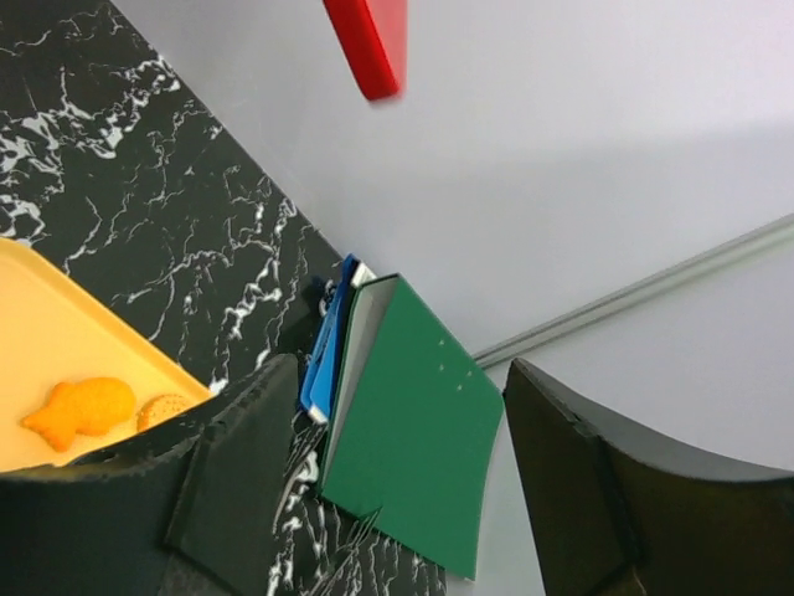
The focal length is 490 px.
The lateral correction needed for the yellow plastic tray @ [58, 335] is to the left.
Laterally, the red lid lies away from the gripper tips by 0.3 in left.
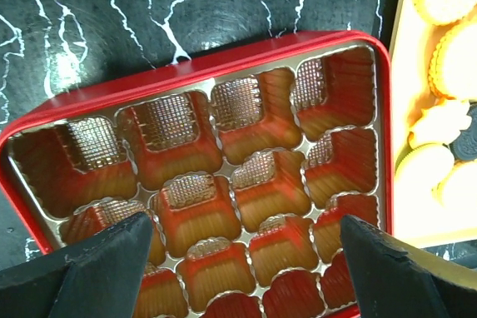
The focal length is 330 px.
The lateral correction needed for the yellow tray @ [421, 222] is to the right.
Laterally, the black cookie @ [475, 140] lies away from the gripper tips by 6.9 in right.
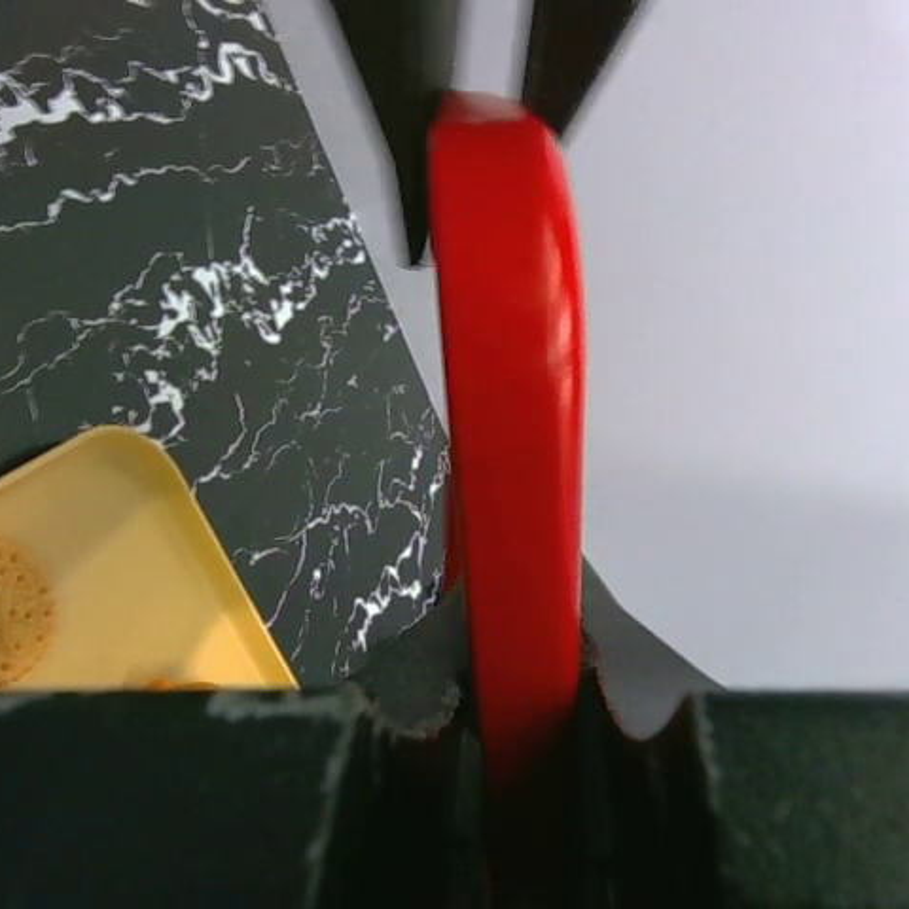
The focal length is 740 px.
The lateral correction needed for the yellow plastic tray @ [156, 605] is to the left.
